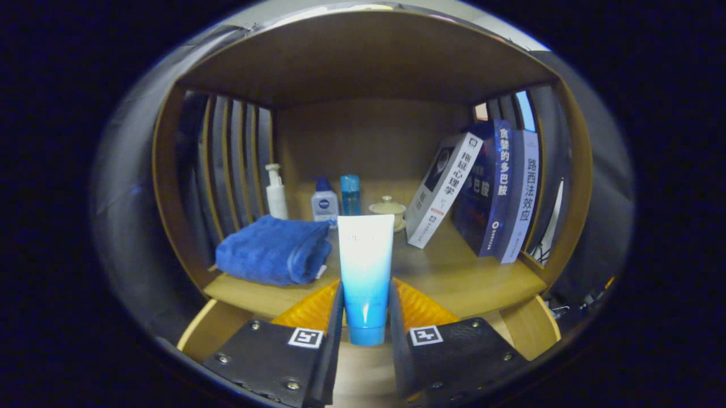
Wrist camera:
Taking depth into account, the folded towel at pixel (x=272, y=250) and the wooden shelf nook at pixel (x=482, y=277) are 303 millimeters apart.
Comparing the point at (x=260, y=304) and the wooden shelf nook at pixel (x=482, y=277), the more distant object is the wooden shelf nook at pixel (x=482, y=277).
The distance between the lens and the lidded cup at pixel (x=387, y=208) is 380 millimeters.
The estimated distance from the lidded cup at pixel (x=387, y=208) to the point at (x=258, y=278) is 281 millimeters.
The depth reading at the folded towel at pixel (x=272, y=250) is 220 millimeters.
